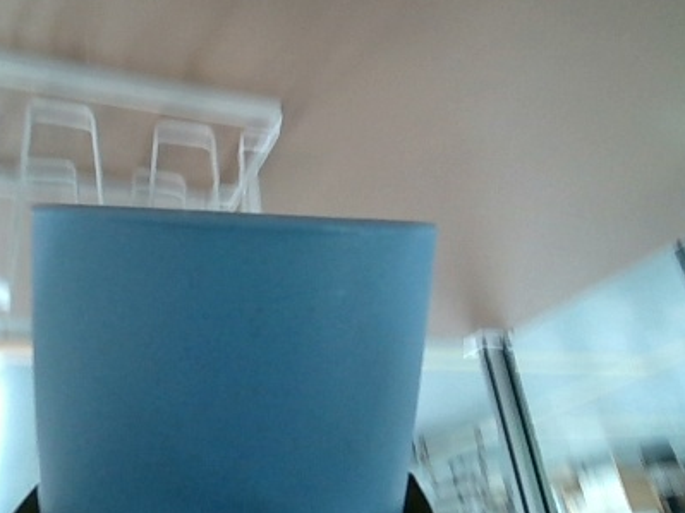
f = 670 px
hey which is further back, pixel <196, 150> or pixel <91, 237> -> Looks like pixel <196, 150>.
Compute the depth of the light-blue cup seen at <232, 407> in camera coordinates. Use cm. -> The depth is 11.5 cm.
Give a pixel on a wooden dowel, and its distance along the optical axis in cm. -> I can't answer that: there isn't a wooden dowel in the photo.
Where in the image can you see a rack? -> <112, 141>
